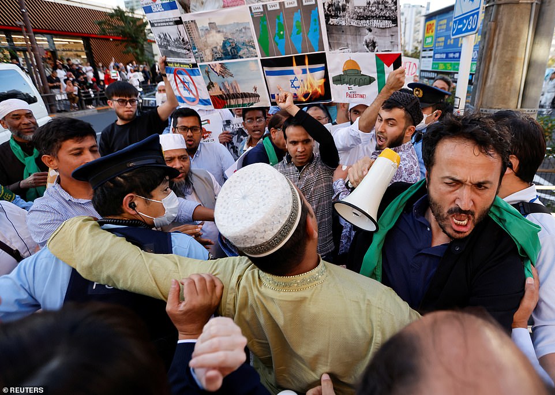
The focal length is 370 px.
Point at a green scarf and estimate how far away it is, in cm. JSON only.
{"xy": [495, 212], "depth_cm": 89.1}
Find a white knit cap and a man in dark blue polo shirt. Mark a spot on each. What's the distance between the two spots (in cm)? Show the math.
White knit cap: at (258, 209), depth: about 64.2 cm
Man in dark blue polo shirt: at (452, 228), depth: about 91.1 cm
Offset across the image: about 46.5 cm
Depth offset = 91.1 - 64.2 = 26.9 cm
Distance = sqrt(offset across the image^2 + depth offset^2) = sqrt(46.5^2 + 26.9^2) = 53.7 cm
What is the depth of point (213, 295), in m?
0.726
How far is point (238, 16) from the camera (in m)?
1.423
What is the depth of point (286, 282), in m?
0.711
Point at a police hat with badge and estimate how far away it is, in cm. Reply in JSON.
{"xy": [124, 162], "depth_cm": 100.0}
